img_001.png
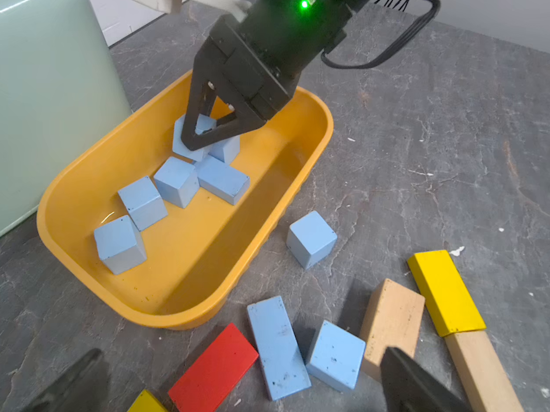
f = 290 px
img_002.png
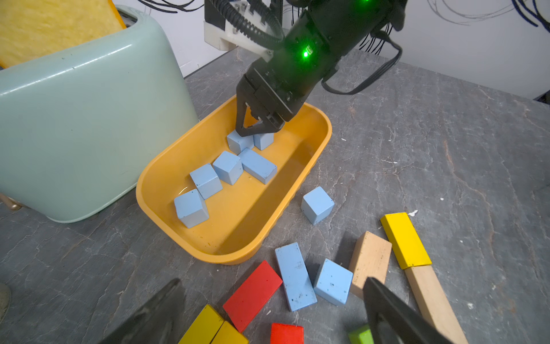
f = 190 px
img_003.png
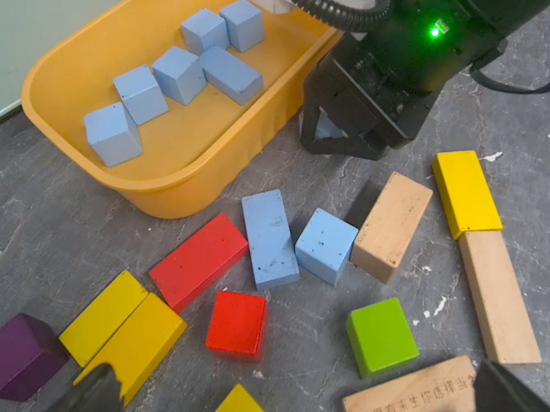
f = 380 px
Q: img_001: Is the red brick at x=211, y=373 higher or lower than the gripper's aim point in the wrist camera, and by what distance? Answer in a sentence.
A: In the gripper frame, the red brick at x=211, y=373's up/down displacement from the approach line is 4.3 inches down.
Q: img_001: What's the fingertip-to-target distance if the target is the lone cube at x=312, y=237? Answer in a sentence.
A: The gap between the jaw tips and the lone cube at x=312, y=237 is about 6.2 inches.
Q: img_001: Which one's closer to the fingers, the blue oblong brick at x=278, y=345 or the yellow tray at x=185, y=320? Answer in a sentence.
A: For the blue oblong brick at x=278, y=345 versus the yellow tray at x=185, y=320, the item nearer the tool tip is the yellow tray.
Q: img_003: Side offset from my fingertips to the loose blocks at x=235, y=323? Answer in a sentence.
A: Compared with the fingertips, the loose blocks at x=235, y=323 sit off to the side by 1.3 inches to the left.
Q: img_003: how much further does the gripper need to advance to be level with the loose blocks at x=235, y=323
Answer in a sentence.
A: The forward distance from the fingertips along the gripper's axis to the loose blocks at x=235, y=323 is 3.5 inches.
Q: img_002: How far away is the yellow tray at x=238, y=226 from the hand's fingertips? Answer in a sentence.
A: Measured from the fingertips, the yellow tray at x=238, y=226 is 6.5 inches away.
